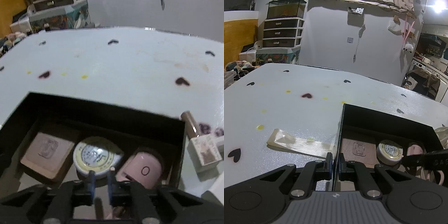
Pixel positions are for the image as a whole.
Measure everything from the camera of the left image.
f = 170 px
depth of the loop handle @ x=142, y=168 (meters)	0.169
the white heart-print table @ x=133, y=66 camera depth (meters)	0.336
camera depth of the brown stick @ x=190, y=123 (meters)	0.210
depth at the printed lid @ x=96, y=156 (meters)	0.187
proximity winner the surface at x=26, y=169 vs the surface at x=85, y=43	surface at x=26, y=169
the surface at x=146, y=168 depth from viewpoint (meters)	0.169
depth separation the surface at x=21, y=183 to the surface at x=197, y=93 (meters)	0.082
